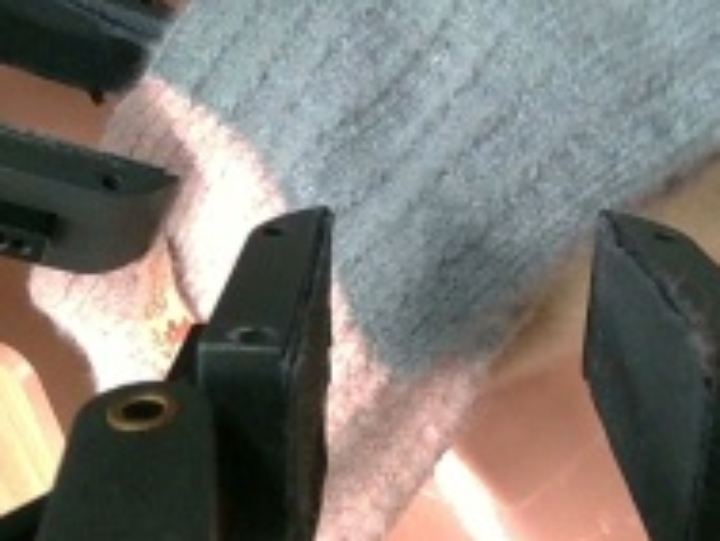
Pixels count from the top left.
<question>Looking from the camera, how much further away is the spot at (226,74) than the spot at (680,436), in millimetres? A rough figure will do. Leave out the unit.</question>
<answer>76</answer>
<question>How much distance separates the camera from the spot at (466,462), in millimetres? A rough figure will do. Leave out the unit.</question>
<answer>199</answer>
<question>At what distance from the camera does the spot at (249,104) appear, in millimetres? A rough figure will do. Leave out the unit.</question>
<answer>149</answer>
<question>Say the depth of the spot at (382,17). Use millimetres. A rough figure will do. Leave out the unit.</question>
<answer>144</answer>
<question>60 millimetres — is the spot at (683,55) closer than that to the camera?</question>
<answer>no</answer>
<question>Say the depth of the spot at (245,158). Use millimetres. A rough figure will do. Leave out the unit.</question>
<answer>146</answer>
